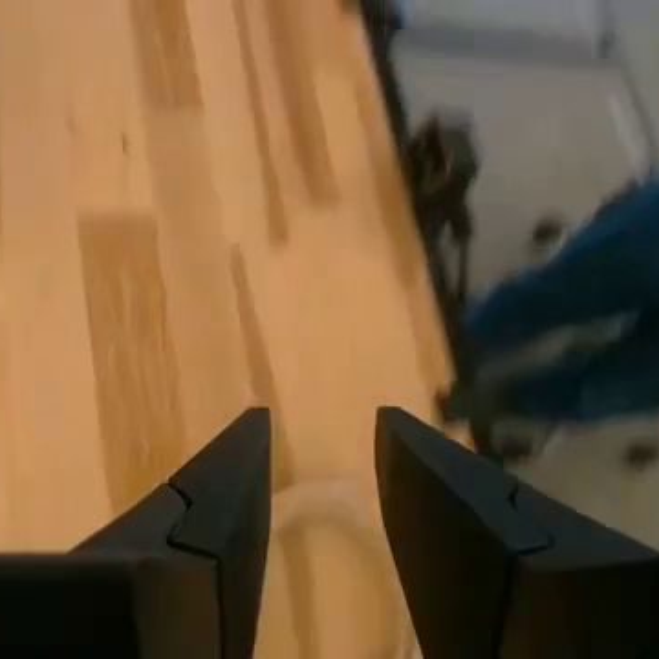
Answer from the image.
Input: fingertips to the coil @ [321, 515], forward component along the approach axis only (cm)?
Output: 19.9
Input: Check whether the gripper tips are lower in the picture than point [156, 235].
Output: yes
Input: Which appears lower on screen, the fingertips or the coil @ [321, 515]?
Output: the coil @ [321, 515]
